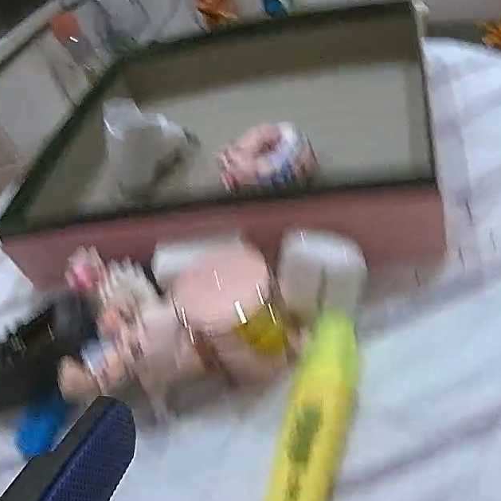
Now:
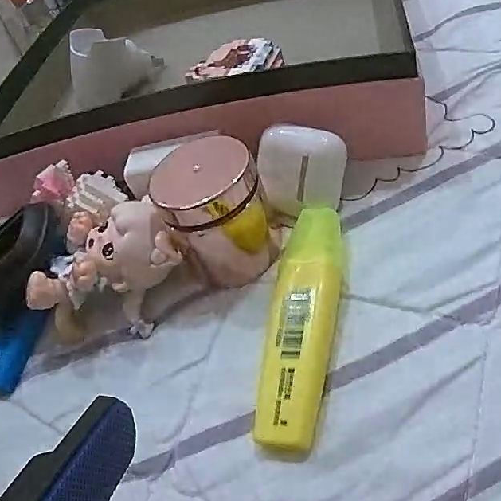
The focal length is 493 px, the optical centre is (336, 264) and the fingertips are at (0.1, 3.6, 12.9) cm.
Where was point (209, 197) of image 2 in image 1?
[228, 309]
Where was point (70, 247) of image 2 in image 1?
[100, 334]
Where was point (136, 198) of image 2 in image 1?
[162, 295]
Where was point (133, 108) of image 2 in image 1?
[160, 205]
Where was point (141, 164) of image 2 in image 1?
[167, 261]
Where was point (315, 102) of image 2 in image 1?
[335, 208]
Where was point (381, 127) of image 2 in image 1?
[400, 236]
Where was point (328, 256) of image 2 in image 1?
[341, 371]
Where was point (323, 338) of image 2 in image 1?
[330, 449]
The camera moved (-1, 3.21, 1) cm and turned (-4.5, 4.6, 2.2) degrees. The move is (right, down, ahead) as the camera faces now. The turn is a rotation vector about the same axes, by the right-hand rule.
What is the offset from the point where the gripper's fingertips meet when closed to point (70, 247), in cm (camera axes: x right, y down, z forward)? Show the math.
Match in image 1: (100, 334)
Lens distortion: too large to triangulate
Depth by eye ≈ 20.9 cm
Right of the camera ≈ -12.6 cm
Down from the camera ≈ -0.8 cm
Offset = (right, down, depth) − fingertips = (-12.6, -0.8, 20.9) − (0.1, 3.6, 12.9) = (-12.7, -4.4, 8.0) cm
Would the fingertips close on that exact spot? no
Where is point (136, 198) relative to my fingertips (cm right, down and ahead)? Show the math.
Match in image 1: (162, 295)
Lens distortion: too large to triangulate
Depth by eye ≈ 23.1 cm
Right of the camera ≈ -10.0 cm
Down from the camera ≈ -3.3 cm
Offset = (right, down, depth) − fingertips = (-10.0, -3.3, 23.1) − (0.1, 3.6, 12.9) = (-10.1, -6.9, 10.2) cm
Would the fingertips close on that exact spot? no
